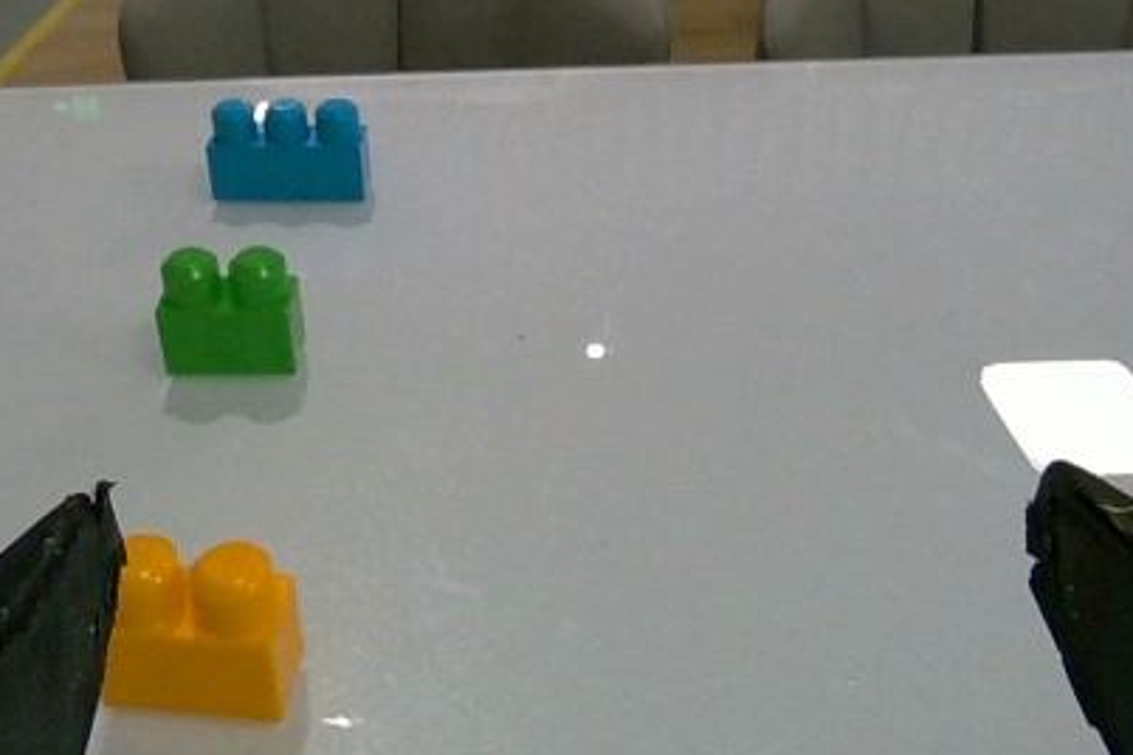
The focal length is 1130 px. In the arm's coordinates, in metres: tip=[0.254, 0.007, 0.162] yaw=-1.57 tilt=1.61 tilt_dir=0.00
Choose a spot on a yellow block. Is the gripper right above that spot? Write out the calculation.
Yellow block: pixel (201, 632)
Where the gripper would land: below the picture
Offset right in the picture: about -0.082 m
Offset up in the picture: about 0.185 m
Picture right, in the arm's axes = (cos(yaw), sin(yaw)) = (cos(-1.57), sin(-1.57)) = (0.001, -1.000)
Picture up, in the arm's axes = (-sin(yaw), cos(yaw)) = (1.000, 0.001)
Move = offset right * picture right + offset up * picture up = -0.082 * (0.001, -1.000) + 0.185 * (1.000, 0.001) = (0.185, 0.082) m
Target = tip + move = (0.254, 0.007) + (0.185, 0.082) = (0.439, 0.089) m
Distance to move = sqrt(0.185^2 + 0.082^2) = 0.202 m
Lined up (within 0.02 m)? 0.202 >= 0.02, so no
